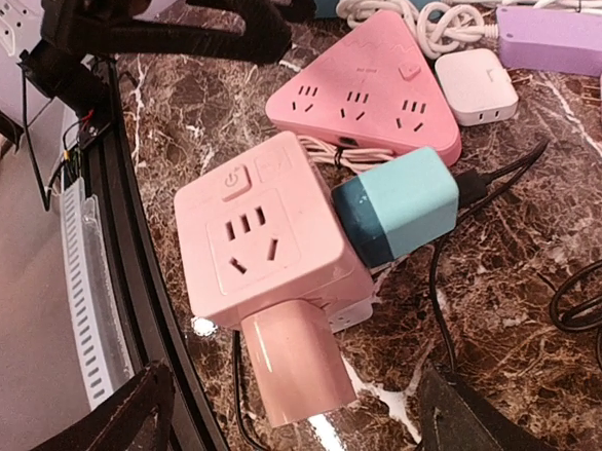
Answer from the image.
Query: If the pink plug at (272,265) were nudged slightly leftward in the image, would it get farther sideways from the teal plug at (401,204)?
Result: Yes.
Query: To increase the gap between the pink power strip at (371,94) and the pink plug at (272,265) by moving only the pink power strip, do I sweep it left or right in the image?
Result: Right.
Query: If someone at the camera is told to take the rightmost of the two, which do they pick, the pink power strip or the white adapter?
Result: The white adapter.
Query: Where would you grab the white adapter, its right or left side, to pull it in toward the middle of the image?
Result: Left.
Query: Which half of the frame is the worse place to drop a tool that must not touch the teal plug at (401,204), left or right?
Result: Right.
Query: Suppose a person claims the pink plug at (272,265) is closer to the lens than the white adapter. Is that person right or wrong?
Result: Right.
